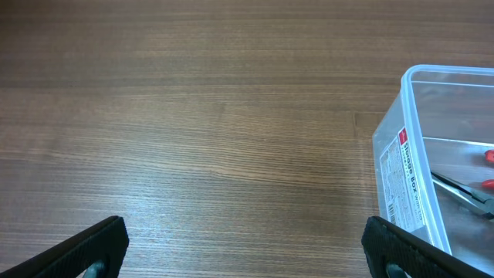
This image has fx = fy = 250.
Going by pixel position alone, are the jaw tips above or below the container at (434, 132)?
The jaw tips appear below the container at (434, 132) in the 2D image.
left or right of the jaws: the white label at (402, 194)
I'm going with right.
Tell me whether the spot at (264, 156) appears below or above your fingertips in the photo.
In the photo, the spot at (264, 156) is above the fingertips.
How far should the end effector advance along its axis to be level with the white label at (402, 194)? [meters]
0.089 m in the pointing direction.
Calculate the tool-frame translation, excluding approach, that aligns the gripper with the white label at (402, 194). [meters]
It's 0.125 m right and 0.054 m down.
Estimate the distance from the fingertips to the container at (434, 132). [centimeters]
Close to 28.6 cm.
